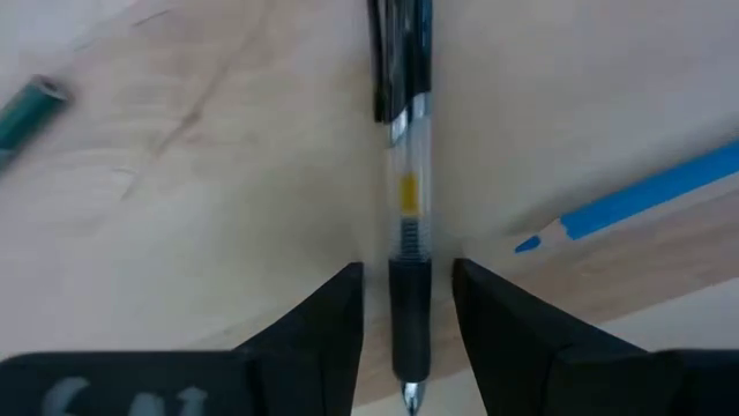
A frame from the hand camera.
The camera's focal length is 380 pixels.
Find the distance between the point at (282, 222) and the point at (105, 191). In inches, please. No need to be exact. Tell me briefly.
It's about 2 inches.
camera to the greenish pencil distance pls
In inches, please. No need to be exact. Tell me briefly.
About 4 inches.
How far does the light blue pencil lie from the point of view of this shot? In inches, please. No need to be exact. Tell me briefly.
Roughly 4 inches from the viewpoint.
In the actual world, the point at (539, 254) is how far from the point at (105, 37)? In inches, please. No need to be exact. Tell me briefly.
Around 5 inches.
